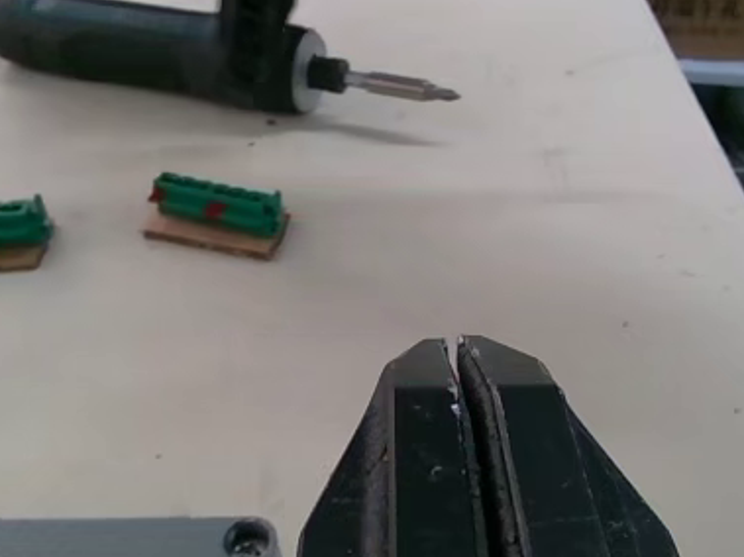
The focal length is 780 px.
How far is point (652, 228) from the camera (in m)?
0.288
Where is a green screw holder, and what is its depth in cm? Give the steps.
Pixel: (236, 208)
Opposite edges: (152, 193), (284, 217)
Span in pixels = sqrt((284 - 152)**2 + (217 - 193)**2) = 134 px
True span ~ 4.8 cm
Depth = focal length * true span / span in pixels = 780 * 4.8 / 134 = 27.9 cm
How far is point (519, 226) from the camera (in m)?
0.286
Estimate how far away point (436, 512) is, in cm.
6.4
